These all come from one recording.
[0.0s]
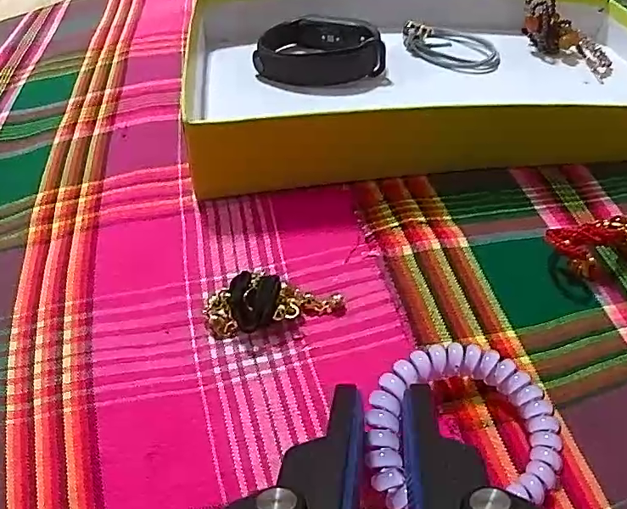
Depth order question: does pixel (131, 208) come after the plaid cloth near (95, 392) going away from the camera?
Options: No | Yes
Yes
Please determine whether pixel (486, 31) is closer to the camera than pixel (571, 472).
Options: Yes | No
No
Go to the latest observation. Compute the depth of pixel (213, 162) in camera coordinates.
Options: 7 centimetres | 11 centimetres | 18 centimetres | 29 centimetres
18 centimetres
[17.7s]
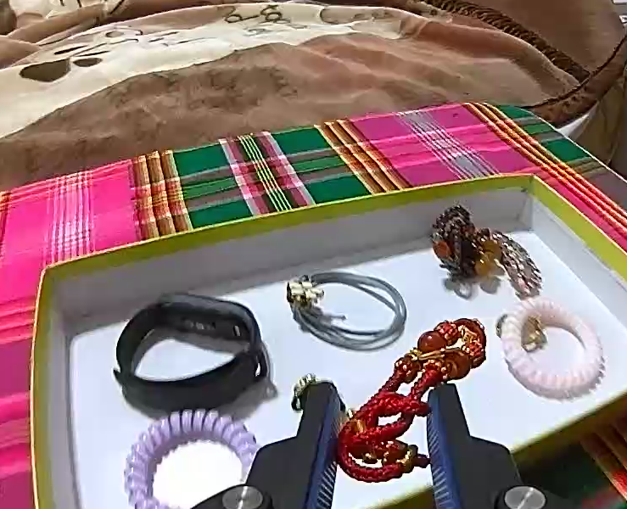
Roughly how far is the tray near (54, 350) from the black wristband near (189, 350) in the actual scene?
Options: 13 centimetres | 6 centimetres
6 centimetres
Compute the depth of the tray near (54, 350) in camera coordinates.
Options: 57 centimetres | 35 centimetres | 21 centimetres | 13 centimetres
21 centimetres
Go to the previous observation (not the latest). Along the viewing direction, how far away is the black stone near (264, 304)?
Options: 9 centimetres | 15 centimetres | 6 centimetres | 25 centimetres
15 centimetres
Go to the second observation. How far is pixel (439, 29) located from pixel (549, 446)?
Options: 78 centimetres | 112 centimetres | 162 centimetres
78 centimetres
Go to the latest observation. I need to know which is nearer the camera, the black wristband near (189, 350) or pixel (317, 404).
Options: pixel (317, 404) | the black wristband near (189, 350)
pixel (317, 404)
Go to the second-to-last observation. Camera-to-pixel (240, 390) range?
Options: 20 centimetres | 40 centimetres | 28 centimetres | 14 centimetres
14 centimetres
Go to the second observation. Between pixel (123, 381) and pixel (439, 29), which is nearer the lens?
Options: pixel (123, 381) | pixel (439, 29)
pixel (123, 381)
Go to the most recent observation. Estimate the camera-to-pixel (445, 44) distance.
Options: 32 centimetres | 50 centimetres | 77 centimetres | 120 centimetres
77 centimetres
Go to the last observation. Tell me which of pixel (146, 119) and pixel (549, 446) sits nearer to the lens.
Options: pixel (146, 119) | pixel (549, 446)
pixel (549, 446)
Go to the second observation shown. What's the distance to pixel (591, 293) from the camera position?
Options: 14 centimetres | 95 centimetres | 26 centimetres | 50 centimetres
26 centimetres
